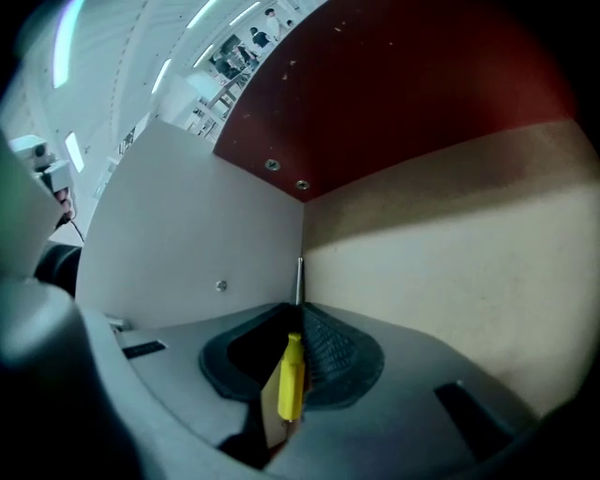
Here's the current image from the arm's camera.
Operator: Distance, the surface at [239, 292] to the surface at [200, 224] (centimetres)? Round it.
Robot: I get 5 cm.
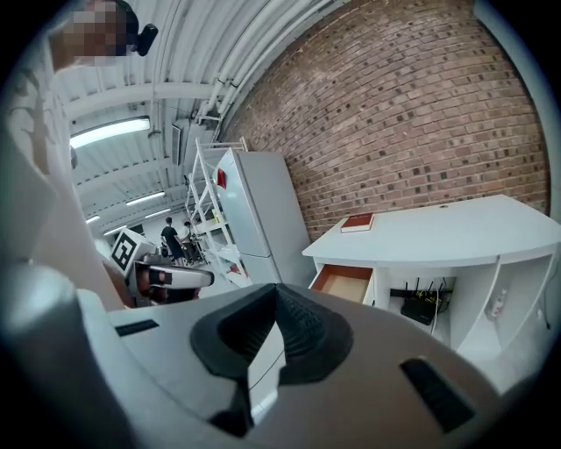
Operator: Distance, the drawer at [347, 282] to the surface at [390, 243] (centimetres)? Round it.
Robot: I get 33 cm.
